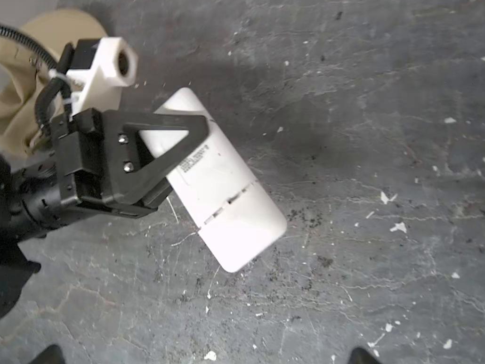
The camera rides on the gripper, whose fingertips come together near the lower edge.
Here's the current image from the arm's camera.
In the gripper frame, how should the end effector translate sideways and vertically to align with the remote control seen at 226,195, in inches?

right by 0.6 in, then down by 0.8 in

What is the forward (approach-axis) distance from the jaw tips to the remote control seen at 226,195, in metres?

~0.131 m

